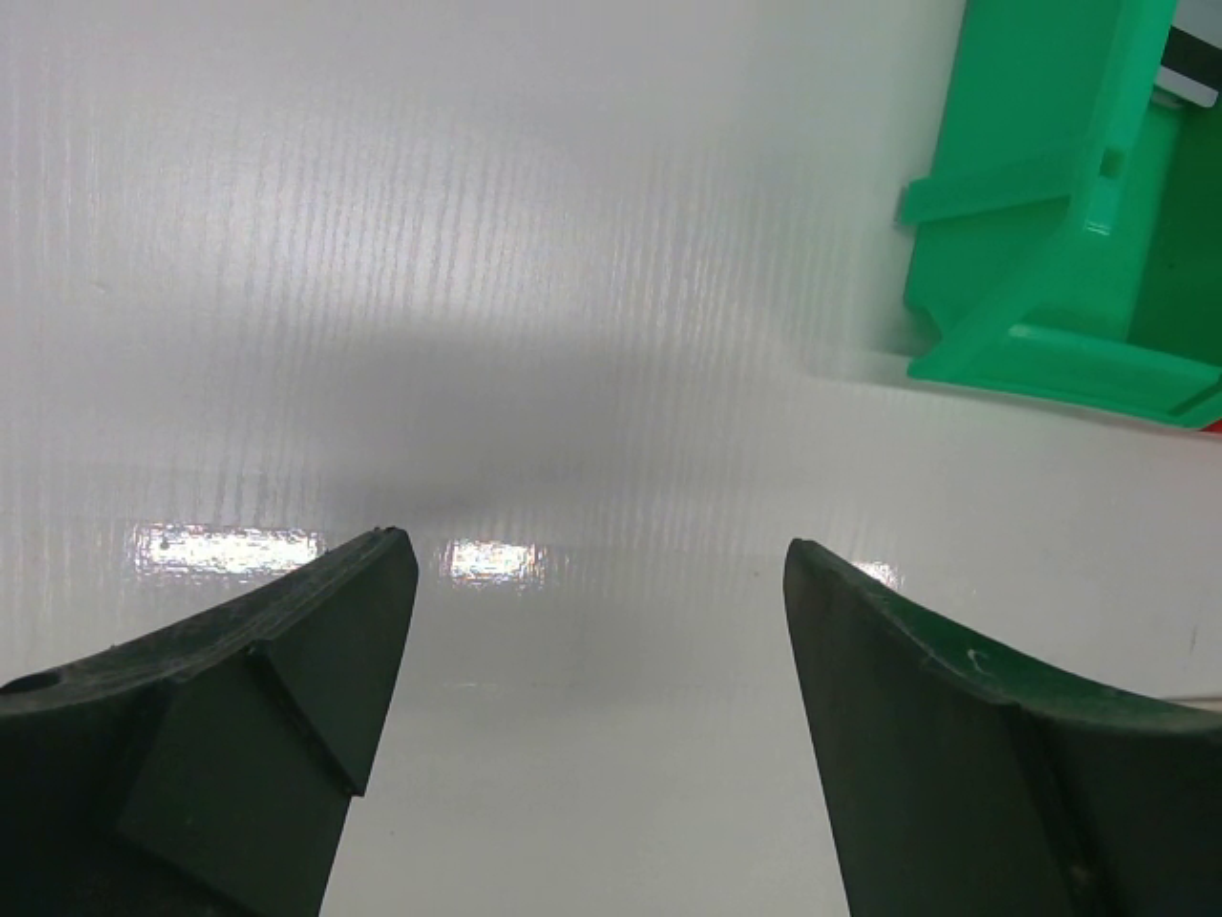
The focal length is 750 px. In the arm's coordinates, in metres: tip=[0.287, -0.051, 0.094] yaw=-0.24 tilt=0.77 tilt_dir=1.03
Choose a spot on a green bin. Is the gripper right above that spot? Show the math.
Green bin: pixel (1066, 211)
Spot straight below the gripper: (532, 473)
Error right in the picture ≈ 0.121 m
Error up in the picture ≈ 0.073 m
Picture right, in the arm's axes = (cos(yaw), sin(yaw)) = (cos(-0.24), sin(-0.24)) = (0.971, -0.238)
Picture up, in the arm's axes = (-sin(yaw), cos(yaw)) = (0.238, 0.971)
Move = error right * picture right + error up * picture up = 0.121 * (0.971, -0.238) + 0.073 * (0.238, 0.971) = (0.135, 0.042) m
Target = tip + move = (0.287, -0.051) + (0.135, 0.042) = (0.422, -0.009) m
Length of the move = sqrt(0.135^2 + 0.042^2) = 0.141 m
Lined up (within 0.02 m)? 0.141 >= 0.02, so no
